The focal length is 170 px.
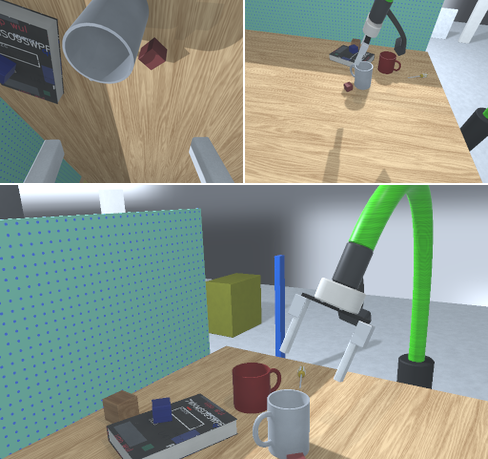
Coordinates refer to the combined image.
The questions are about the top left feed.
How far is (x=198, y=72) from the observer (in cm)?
28.4

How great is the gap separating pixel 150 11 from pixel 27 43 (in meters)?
0.203

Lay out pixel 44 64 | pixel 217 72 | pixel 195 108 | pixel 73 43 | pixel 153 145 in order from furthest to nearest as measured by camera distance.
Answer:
pixel 153 145 → pixel 195 108 → pixel 44 64 → pixel 217 72 → pixel 73 43

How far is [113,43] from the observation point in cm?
24.9

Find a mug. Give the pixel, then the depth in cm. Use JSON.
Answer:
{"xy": [101, 44], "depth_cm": 23.9}

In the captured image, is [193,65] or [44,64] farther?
[44,64]

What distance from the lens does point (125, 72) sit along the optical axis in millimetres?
192

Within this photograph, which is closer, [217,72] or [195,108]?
[217,72]

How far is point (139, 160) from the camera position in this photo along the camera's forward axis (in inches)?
27.01

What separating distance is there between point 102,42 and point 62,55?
12.7 centimetres

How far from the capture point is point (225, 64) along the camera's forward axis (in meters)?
0.261

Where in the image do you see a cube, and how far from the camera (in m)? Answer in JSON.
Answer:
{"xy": [152, 54], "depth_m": 0.243}

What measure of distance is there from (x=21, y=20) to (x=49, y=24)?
0.039 metres

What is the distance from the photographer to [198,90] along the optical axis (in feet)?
1.037

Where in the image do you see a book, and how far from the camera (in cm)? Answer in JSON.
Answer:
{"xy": [27, 48], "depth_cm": 29.2}

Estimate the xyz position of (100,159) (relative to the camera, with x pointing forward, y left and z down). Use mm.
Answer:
(804, 98, 315)

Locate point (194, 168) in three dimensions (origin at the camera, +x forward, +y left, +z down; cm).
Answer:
(60.7, -25.9, 27.2)

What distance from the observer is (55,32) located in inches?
11.22

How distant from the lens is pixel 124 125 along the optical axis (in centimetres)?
49.1

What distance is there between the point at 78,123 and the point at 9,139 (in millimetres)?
361
